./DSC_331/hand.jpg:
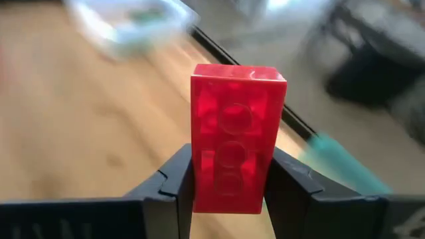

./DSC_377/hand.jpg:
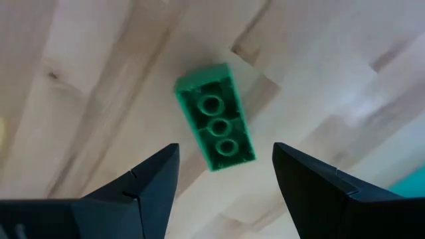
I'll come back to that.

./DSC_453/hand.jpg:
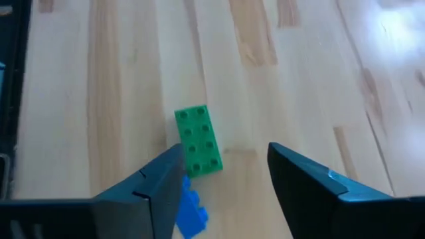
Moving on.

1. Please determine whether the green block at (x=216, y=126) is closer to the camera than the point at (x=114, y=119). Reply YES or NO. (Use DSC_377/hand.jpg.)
YES.
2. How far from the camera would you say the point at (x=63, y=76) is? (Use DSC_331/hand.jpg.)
311 mm.
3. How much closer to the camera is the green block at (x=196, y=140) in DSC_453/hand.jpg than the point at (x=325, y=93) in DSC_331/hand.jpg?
1953 mm.
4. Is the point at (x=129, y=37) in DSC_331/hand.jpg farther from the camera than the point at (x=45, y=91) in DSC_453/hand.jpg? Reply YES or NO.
YES.
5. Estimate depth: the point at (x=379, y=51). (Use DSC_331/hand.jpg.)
1733 mm.
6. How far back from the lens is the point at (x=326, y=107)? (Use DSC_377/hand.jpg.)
155 mm.
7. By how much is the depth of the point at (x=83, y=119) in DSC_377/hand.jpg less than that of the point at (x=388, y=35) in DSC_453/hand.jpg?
121 mm.
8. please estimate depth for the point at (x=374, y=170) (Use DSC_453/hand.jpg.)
218 mm.
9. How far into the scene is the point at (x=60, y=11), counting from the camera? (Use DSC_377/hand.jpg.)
112 mm.
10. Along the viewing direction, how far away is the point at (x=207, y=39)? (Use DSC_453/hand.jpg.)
246 mm.
